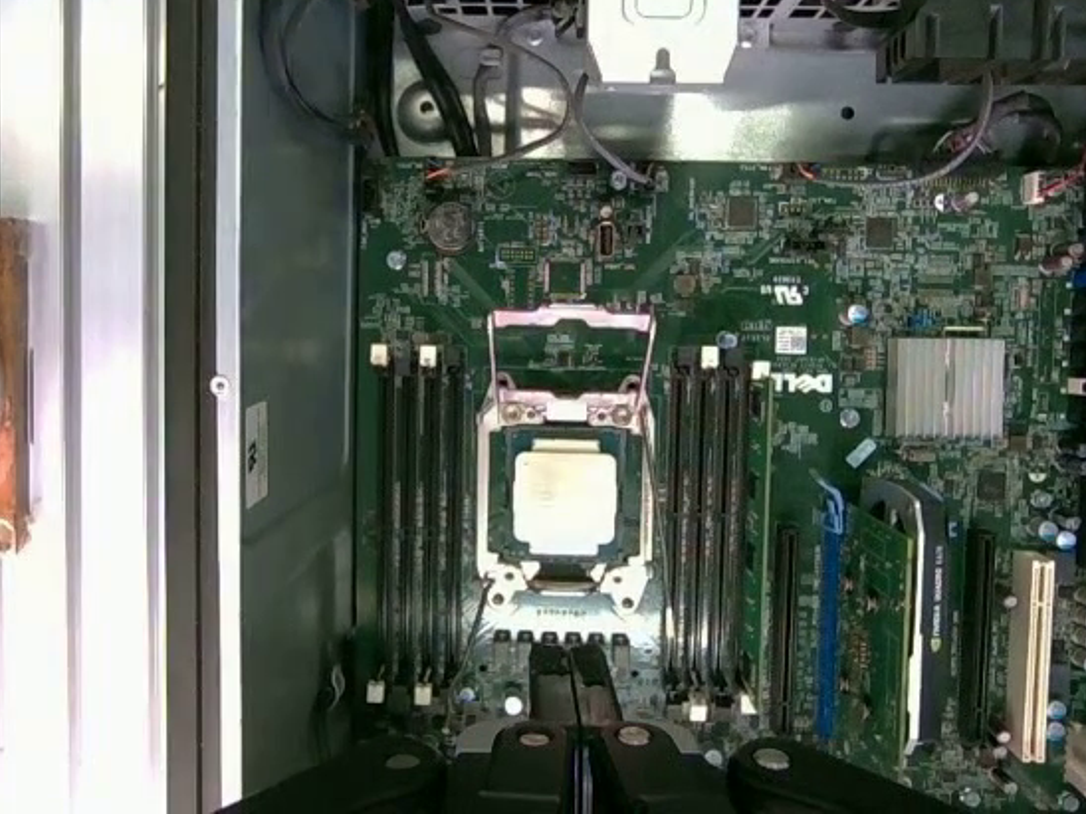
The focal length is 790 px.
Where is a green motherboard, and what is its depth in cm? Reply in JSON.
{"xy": [837, 349], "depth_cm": 33.1}
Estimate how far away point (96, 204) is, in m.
0.366
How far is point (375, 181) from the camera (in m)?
0.336
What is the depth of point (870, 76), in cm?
34.0
